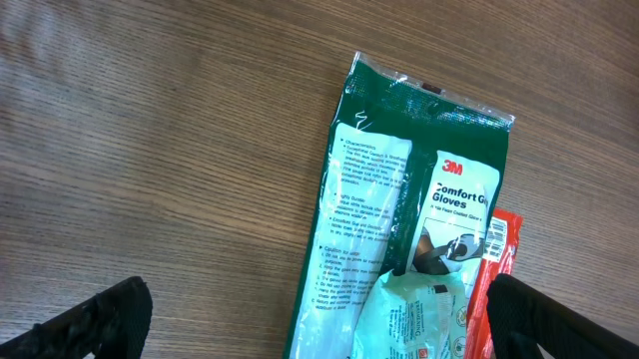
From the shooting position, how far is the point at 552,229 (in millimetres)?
263

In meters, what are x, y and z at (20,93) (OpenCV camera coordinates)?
(-0.157, -0.046, 0.168)

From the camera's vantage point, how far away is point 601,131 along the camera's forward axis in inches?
10.81

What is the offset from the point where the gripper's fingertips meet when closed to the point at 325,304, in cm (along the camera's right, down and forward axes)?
(0.4, 4.1, 9.9)

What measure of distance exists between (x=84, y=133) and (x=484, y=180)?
250 mm

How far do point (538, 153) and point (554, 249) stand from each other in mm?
81

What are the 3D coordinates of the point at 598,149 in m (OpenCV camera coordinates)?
(0.237, -0.027, 0.274)

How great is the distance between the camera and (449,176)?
0.713 feet

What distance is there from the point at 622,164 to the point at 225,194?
1.098 ft

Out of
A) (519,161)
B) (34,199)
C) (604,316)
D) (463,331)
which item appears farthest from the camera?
(604,316)

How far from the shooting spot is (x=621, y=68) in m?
0.279

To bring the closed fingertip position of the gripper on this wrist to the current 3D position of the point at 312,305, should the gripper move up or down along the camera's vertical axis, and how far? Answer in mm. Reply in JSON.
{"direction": "down", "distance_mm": 41}

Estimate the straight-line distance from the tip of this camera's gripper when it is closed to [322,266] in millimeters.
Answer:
101

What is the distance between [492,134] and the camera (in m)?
0.228

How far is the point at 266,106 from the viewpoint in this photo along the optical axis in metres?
0.201

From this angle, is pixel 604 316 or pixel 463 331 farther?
pixel 604 316

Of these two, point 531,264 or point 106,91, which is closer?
point 106,91

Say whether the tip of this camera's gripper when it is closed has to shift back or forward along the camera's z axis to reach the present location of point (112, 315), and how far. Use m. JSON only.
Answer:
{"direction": "back", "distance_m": 0.022}

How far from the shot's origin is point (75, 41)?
0.569ft

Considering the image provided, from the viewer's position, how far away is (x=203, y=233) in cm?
19.2

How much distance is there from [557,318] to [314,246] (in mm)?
140

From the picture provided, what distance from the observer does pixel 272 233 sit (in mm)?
203

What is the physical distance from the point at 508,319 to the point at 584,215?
0.862 ft

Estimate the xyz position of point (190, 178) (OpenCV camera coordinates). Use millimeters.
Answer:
(-77, -1, 190)

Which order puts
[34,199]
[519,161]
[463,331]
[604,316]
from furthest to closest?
[604,316] > [519,161] > [463,331] > [34,199]

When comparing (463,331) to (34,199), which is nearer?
(34,199)

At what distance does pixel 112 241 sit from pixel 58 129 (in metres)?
0.067
